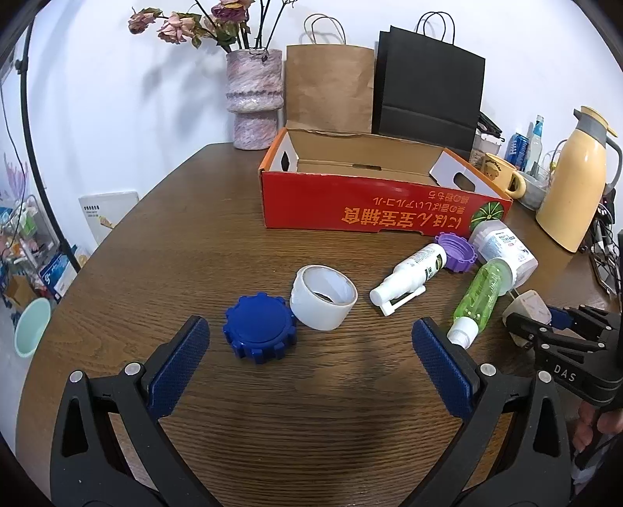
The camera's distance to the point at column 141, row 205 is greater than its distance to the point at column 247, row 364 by 0.16m.
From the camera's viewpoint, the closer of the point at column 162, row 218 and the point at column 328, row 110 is the point at column 162, row 218.
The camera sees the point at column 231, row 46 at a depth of 0.39m.
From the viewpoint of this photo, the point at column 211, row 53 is 0.43m away.
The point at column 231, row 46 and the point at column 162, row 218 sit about 0.43m from each other.
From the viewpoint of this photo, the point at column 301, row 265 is 0.23m away.
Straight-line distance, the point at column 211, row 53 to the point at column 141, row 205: 0.45m.
